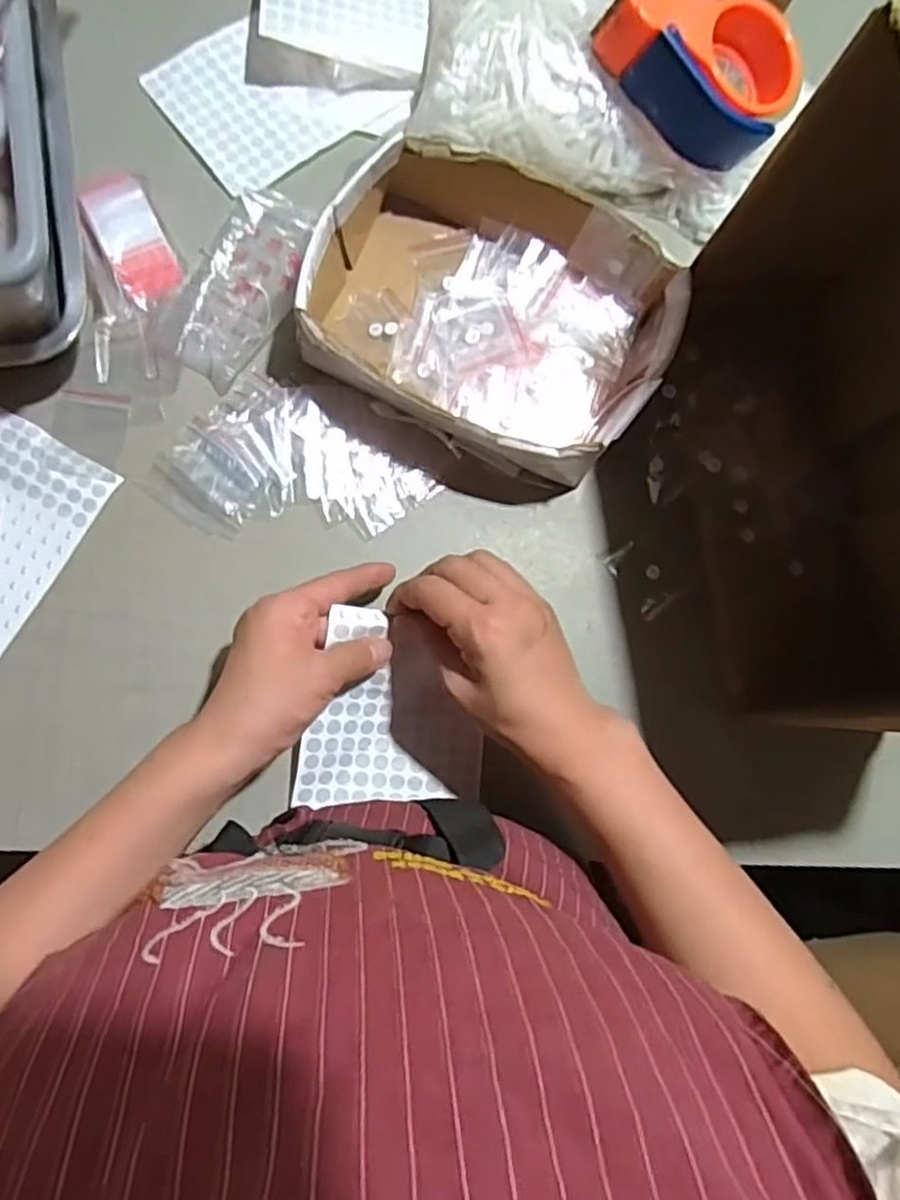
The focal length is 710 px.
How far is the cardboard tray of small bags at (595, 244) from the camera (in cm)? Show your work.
Edge pixels: (323, 211), (651, 396)
Actual size ≈ 25.9 cm
Size in pixels = √((651 - 323)² + (396 - 211)²) = 377 px
Distance = focal length · actual size / size in pixels = 710 · 25.9 / 377 = 48.8 cm
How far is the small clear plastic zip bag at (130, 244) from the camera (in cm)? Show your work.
Edge pixels: (100, 182), (163, 301)
Actual size ≈ 9.5 cm
Size in pixels = √((163 - 100)² + (301 - 182)²) = 135 px
Distance = focal length · actual size / size in pixels = 710 · 9.5 / 135 = 50.0 cm
